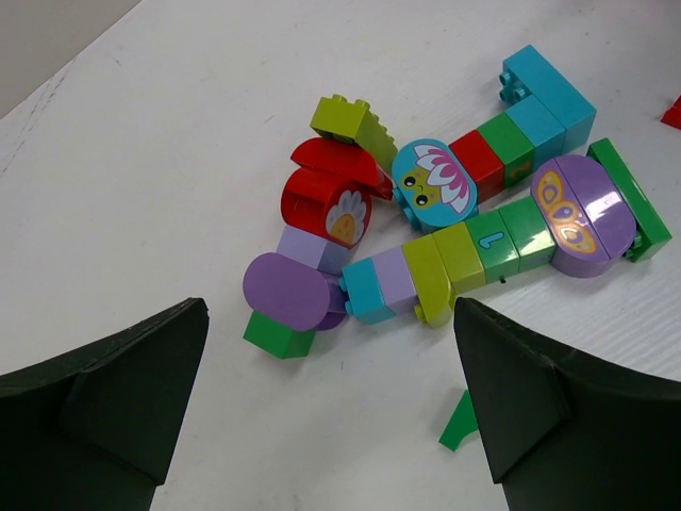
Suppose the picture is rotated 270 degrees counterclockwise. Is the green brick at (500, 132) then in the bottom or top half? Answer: bottom
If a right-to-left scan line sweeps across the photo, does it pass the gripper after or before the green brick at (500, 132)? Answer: after
